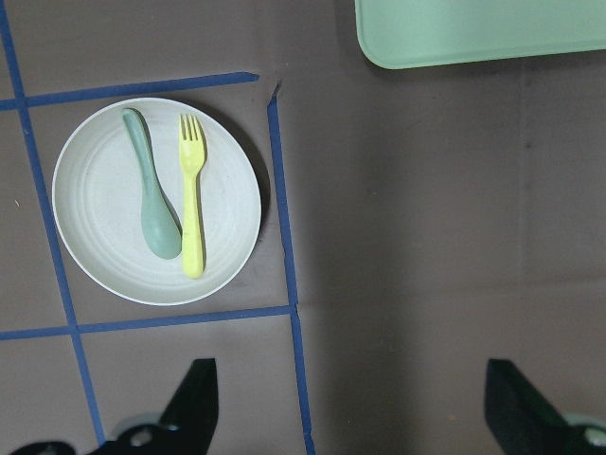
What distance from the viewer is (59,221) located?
1.389 feet

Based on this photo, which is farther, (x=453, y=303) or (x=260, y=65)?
(x=453, y=303)

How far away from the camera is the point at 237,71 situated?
411 millimetres

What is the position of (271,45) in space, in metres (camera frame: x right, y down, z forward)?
(-0.036, -0.165, 0.405)

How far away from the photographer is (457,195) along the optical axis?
0.44 metres

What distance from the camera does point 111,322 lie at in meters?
0.47

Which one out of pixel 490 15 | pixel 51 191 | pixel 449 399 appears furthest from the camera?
pixel 449 399

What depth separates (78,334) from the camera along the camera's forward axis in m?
0.47

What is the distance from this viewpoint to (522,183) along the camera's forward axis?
17.10 inches

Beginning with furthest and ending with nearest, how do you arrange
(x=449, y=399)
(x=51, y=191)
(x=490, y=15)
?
(x=449, y=399), (x=51, y=191), (x=490, y=15)

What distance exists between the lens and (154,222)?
43.5 cm

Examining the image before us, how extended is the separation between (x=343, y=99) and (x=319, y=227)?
126 mm

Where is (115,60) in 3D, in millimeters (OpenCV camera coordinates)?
(-180, -153, 408)

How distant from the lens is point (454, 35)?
1.311ft

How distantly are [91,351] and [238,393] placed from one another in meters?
0.17

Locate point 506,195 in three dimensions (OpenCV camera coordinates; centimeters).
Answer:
(19.3, -3.0, 43.7)

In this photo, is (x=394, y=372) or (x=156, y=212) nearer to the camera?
(x=156, y=212)

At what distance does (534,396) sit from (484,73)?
36.4 cm

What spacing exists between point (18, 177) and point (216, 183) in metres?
0.20

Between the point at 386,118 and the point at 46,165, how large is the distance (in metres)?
0.33

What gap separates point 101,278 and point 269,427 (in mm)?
243

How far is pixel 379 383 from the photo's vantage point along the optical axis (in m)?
0.48

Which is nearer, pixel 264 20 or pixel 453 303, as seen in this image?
pixel 264 20
